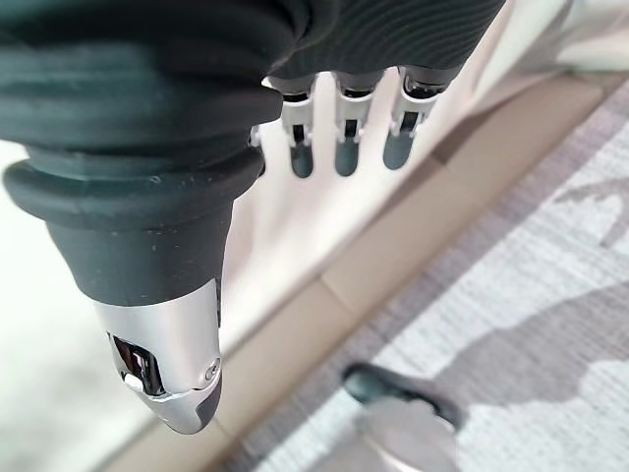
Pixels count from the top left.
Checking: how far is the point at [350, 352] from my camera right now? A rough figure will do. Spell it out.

fifty-eight centimetres

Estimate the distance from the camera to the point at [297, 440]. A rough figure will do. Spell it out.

fifty-six centimetres

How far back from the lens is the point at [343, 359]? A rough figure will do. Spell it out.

fifty-eight centimetres

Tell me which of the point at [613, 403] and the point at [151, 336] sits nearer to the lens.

the point at [151, 336]

